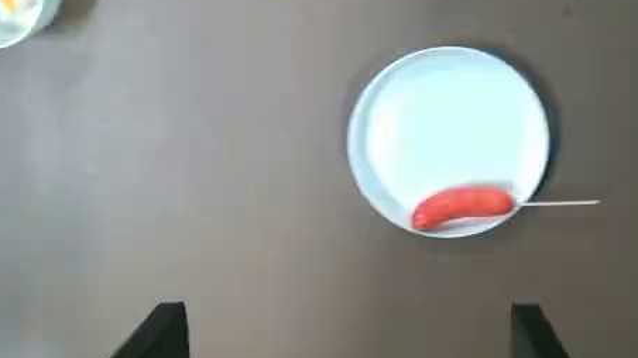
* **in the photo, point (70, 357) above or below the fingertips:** below
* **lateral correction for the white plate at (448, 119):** right
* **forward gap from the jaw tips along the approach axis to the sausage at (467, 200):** 13.8 inches
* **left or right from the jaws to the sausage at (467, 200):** right
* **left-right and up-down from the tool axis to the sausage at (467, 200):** right by 3.4 inches; down by 2.5 inches
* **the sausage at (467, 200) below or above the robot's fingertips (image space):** above
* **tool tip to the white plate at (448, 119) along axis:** 14.5 inches
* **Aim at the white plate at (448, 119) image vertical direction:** up
